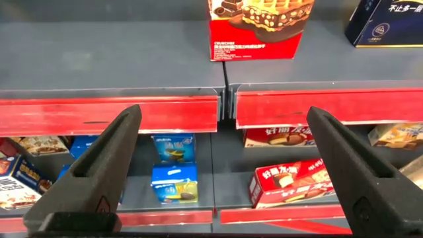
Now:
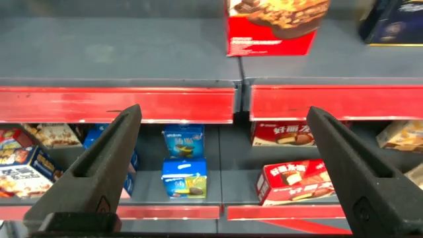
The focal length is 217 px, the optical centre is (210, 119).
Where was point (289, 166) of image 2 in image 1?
[281, 168]
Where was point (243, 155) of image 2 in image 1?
[235, 157]
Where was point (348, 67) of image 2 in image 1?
[335, 71]
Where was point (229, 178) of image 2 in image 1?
[222, 181]
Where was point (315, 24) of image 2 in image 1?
[300, 27]
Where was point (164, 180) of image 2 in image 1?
[154, 186]
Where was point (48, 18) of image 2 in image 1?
[22, 23]
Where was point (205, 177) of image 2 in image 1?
[195, 182]
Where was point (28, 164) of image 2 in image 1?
[10, 175]
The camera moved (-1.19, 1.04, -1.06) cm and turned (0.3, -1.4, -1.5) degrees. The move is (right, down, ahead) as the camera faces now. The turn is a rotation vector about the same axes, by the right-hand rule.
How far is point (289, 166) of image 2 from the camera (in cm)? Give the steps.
Same point in image 1: (281, 168)
Lens distortion: small
Corrected for the turn = (281, 168) rotated by (-0.3, 1.4, 1.5) degrees = (286, 172)
Disparity in y = 172 - 166 = 6 px, too small to triangulate
Estimated depth ≈ 50.3 cm
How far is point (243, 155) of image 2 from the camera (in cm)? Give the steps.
Same point in image 1: (235, 157)
Lens distortion: small
Corrected for the turn = (235, 157) rotated by (-0.3, 1.4, 1.5) degrees = (239, 159)
Disparity in x = 239 - 243 = -4 px, too small to triangulate
Estimated depth ≈ 66.0 cm
